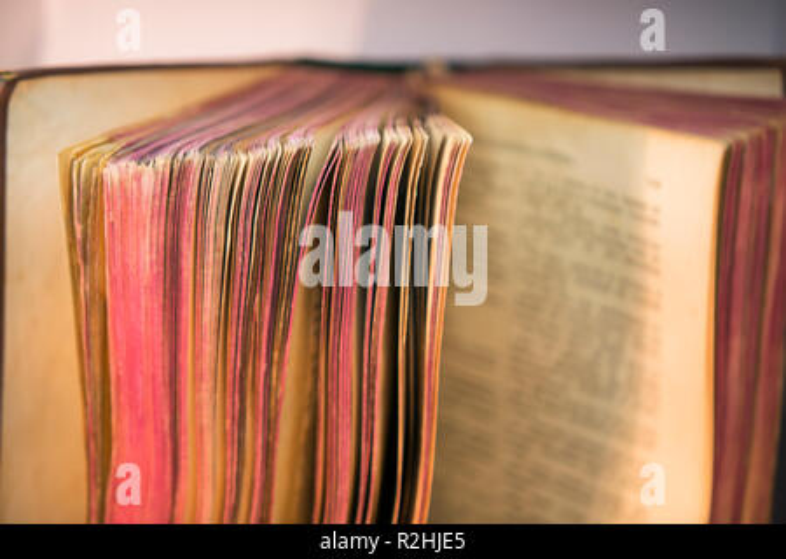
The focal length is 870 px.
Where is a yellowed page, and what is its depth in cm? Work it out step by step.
Position in the image: (580, 322)
Edge pixels: (573, 521), (587, 116)
Span in pixels = √((587 − 573)² + (521 − 116)²) = 405 px
Actual span ≈ 8.0 cm
Distance = focal length × actual span / span in pixels = 870 × 8.0 / 405 = 17.2 cm
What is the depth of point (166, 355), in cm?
15.3
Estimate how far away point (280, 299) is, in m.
0.153
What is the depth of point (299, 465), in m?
0.170
